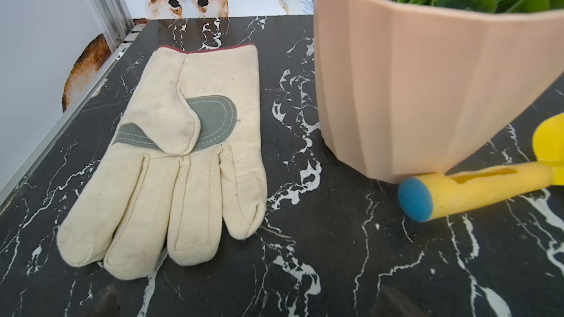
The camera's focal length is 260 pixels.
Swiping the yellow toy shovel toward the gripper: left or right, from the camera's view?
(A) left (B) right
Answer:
(A) left
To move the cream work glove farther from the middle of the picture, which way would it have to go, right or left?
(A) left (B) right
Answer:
(A) left
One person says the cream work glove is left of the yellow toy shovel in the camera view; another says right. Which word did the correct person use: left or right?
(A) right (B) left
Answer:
(B) left
